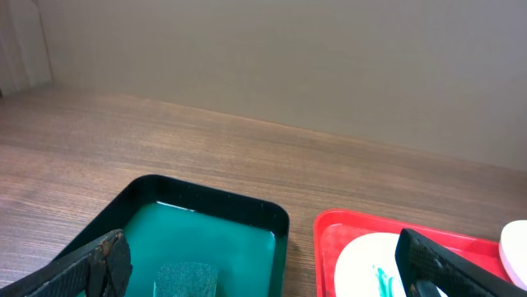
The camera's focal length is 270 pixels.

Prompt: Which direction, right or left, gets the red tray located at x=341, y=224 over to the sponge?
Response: Left.

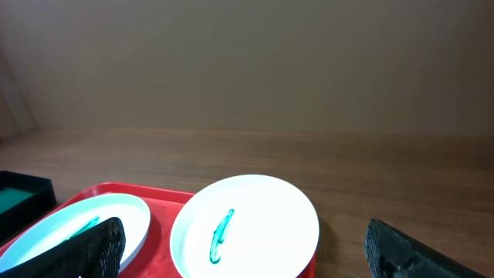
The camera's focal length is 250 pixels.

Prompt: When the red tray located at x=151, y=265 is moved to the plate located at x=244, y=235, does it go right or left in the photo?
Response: Right.

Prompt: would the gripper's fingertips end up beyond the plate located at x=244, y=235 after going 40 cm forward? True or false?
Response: True.

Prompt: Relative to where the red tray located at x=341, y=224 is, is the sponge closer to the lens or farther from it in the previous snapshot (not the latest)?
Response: Closer.

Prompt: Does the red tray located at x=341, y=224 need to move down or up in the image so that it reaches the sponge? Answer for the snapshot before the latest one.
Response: Down.

